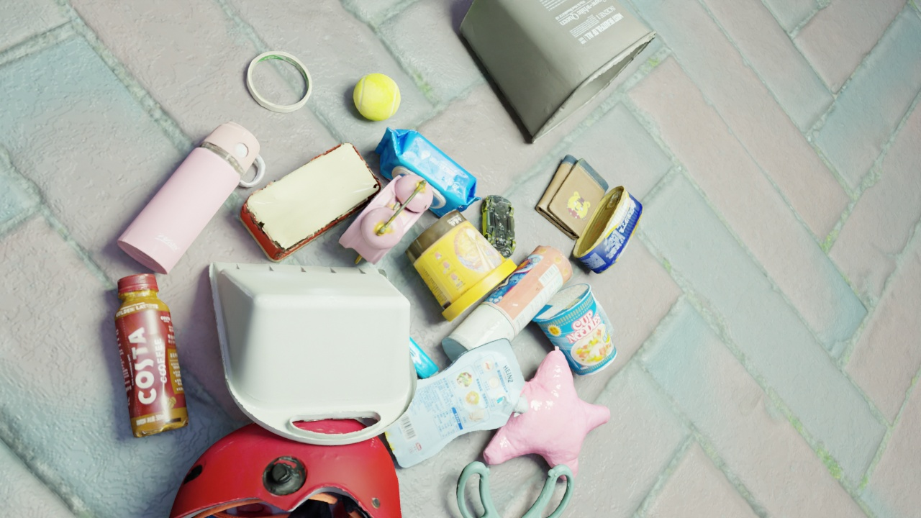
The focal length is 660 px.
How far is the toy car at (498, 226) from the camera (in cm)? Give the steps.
Edges: (500, 195), (503, 256)
Physical size across the line of sight: about 9.1 cm
Size in pixels = sqrt((503 - 500)^2 + (256 - 195)^2) = 61 px
Depth = focal length * physical size / size in pixels = 660 * 9.1 / 61 = 98.5 cm
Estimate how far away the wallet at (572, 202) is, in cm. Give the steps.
Edges: (590, 165), (555, 226)
Physical size across the line of sight: about 11.1 cm
Size in pixels = sqrt((590 - 555)^2 + (226 - 165)^2) = 70 px
Depth = focal length * physical size / size in pixels = 660 * 11.1 / 70 = 104.7 cm
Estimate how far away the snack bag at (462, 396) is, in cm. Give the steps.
Edges: (384, 434), (521, 372)
Physical size across the line of sight: about 19.1 cm
Size in pixels = sqrt((521 - 384)^2 + (434 - 372)^2) = 150 px
Depth = focal length * physical size / size in pixels = 660 * 19.1 / 150 = 84.0 cm
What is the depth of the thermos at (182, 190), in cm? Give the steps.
Edges: (132, 258), (255, 136)
Physical size across the line of sight: about 20.9 cm
Size in pixels = sqrt((255 - 132)^2 + (258 - 136)^2) = 173 px
Depth = focal length * physical size / size in pixels = 660 * 20.9 / 173 = 79.7 cm
